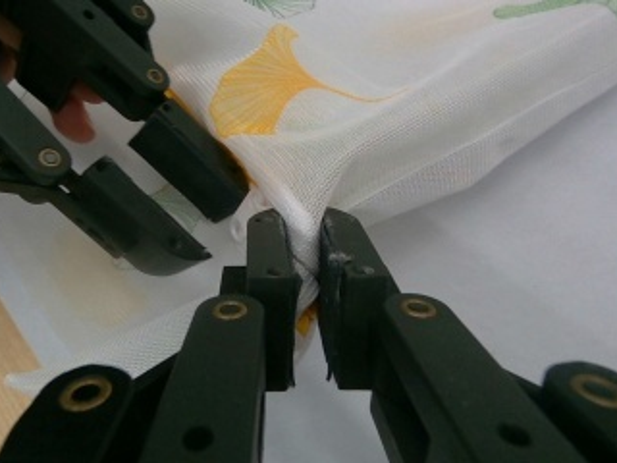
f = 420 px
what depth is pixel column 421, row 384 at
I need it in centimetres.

About 5.8 cm.

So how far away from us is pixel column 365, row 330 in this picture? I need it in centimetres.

7.9 cm.

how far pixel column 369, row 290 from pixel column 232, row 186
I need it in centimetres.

roughly 5.4 cm

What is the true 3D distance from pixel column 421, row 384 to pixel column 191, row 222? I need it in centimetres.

Best guess: 11.9 cm.

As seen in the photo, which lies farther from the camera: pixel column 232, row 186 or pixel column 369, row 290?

pixel column 232, row 186

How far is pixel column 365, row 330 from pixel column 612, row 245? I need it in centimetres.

Straight line: 10.6 cm.

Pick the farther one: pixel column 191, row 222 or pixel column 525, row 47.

I think pixel column 191, row 222.

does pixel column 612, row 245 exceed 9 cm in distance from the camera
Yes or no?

yes

